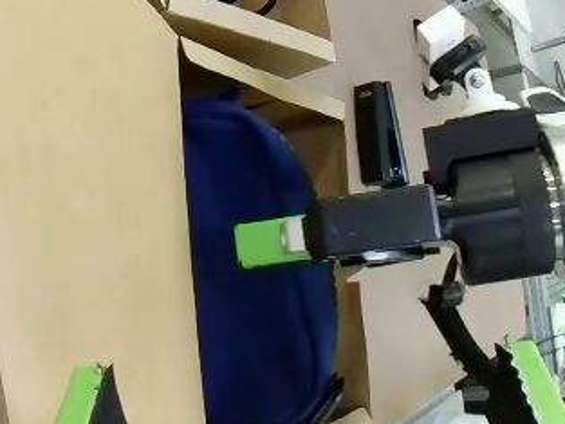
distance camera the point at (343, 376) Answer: 478 millimetres.
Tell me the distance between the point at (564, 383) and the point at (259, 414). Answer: 1862 millimetres.
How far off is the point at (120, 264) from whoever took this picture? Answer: 248 millimetres.
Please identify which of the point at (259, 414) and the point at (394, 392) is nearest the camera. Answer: The point at (259, 414).
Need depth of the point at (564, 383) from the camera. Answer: 1958 millimetres.
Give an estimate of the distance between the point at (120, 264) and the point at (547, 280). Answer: 2076 millimetres.
